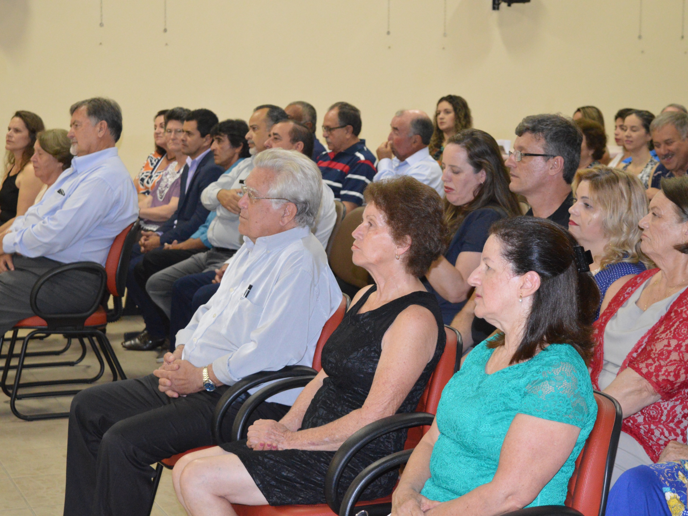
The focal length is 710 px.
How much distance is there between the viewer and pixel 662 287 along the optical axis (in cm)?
213

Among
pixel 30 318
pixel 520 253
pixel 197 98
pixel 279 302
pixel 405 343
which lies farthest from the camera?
pixel 197 98

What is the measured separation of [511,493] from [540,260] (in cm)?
47

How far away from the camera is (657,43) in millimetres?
8137

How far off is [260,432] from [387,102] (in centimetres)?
610

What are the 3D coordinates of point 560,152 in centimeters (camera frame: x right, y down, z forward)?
(88, -43, 291)

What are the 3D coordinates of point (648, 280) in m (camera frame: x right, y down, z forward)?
(0.94, 0.07, 2.21)

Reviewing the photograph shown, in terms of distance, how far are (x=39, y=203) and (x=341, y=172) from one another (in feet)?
6.47

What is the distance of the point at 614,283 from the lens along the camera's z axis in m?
2.31

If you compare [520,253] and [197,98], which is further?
[197,98]

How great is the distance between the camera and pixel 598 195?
2.46 m

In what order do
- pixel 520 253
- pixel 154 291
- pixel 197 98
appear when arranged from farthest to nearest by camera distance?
pixel 197 98, pixel 154 291, pixel 520 253

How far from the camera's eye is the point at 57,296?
3.56 meters

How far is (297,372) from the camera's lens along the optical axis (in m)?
2.27

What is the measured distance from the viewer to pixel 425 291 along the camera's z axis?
1994 mm

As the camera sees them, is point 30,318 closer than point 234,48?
Yes

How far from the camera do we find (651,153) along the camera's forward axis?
17.8 feet

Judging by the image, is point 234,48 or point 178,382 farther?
point 234,48

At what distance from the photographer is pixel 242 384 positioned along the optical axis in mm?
2203

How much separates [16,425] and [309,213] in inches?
79.2

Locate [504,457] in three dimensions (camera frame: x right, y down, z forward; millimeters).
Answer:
(311, 387, 1381)

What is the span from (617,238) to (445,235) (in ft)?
2.36

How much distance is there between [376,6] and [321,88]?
1041mm
